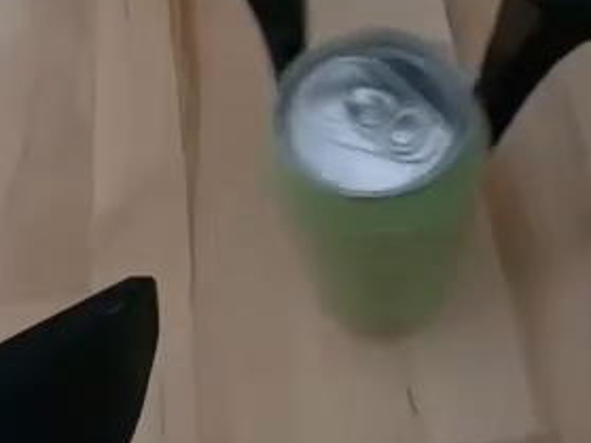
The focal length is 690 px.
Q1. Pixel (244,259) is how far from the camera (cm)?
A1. 31.0 centimetres.

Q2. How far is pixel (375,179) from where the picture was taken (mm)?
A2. 190 millimetres.

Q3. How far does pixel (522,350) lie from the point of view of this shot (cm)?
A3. 27.5 centimetres.

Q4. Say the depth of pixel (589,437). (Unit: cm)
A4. 25.8 centimetres.

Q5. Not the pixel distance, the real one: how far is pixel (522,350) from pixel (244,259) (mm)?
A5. 124 millimetres.

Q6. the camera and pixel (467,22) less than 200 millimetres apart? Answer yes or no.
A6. No.

